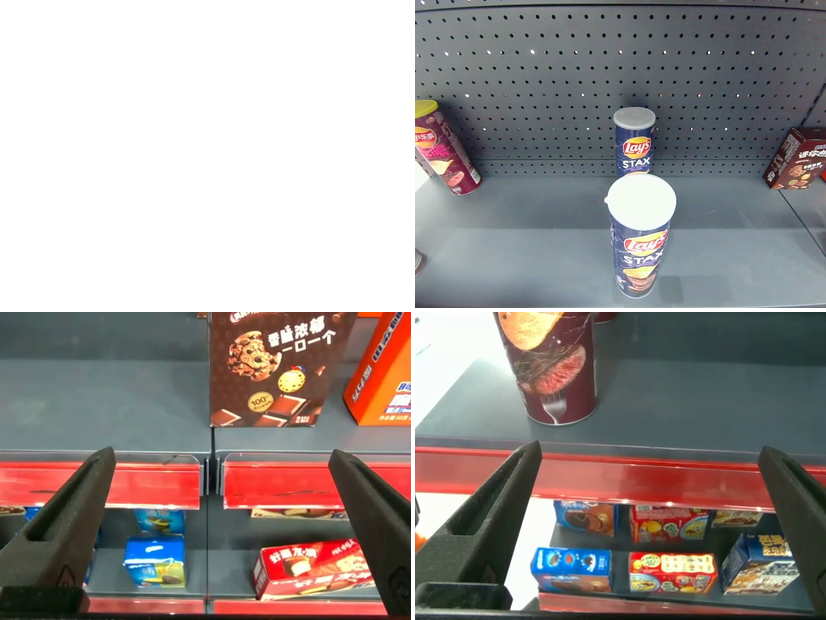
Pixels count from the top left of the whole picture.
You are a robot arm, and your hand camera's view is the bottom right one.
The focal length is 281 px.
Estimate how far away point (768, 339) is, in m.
0.324
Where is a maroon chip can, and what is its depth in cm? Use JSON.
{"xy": [550, 363], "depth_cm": 18.7}
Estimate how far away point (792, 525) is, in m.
0.099
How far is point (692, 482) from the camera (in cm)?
20.9
